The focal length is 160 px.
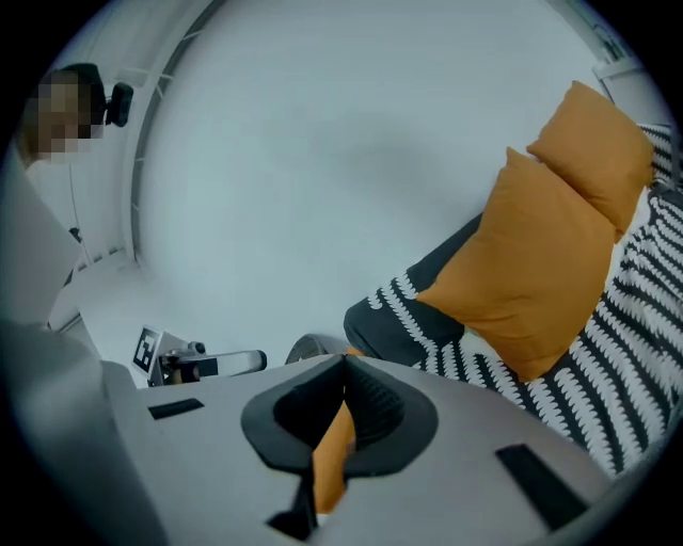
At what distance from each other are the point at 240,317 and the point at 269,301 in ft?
1.15

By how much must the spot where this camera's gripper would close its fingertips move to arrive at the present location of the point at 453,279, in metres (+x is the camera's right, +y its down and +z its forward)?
(0.270, -0.045, 0.244)

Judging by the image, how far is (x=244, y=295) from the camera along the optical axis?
0.86m

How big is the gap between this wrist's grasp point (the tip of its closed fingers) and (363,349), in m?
0.57

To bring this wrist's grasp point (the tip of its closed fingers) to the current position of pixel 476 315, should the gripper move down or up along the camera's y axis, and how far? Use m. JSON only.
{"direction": "down", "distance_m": 0.034}

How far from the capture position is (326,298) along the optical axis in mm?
713

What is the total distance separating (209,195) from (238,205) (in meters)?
0.24

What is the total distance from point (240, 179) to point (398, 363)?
1.04 meters

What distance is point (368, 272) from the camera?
2.029 ft

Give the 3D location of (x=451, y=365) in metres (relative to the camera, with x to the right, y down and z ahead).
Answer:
(0.352, 0.293, 0.435)

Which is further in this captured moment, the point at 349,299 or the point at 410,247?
the point at 349,299

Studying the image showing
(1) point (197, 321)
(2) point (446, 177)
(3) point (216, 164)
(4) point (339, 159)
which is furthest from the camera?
(1) point (197, 321)

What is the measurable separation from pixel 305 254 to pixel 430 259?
0.48m

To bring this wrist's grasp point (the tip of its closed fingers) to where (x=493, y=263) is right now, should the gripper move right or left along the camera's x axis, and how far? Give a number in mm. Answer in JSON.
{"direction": "right", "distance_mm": 328}

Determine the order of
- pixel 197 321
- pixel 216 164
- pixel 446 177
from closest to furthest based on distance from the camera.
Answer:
pixel 446 177 < pixel 216 164 < pixel 197 321

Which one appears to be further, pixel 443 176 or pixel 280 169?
pixel 280 169

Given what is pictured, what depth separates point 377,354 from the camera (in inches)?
24.00

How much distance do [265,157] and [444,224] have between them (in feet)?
2.37

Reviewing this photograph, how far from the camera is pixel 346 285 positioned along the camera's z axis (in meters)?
0.66

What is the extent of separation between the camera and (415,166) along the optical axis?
1.409ft

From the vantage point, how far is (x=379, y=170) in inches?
18.19

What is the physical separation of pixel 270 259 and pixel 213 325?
1.02 metres

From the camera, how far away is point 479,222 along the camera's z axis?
420mm

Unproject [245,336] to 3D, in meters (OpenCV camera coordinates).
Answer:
(-0.724, 0.438, 1.027)

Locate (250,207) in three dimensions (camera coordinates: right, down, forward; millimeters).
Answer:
(-424, -309, 626)

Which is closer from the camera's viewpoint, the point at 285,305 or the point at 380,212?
the point at 380,212

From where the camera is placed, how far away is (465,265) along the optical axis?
334 mm
